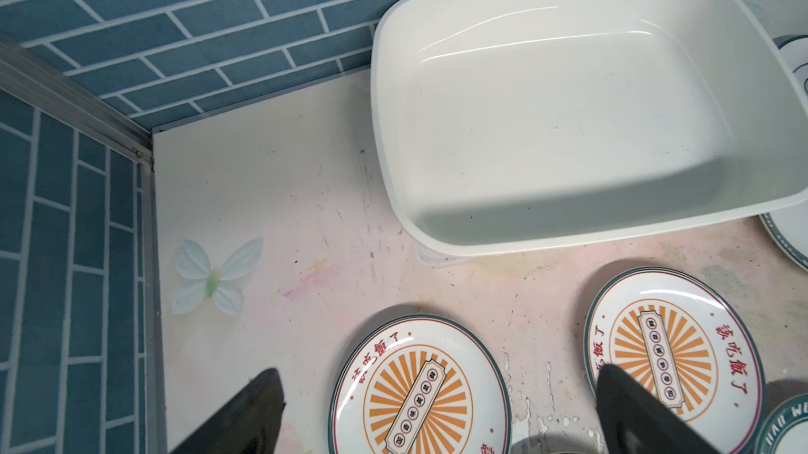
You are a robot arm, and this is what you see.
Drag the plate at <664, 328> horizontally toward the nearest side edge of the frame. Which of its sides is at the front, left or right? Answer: right
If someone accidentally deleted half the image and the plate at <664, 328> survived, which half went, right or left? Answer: left
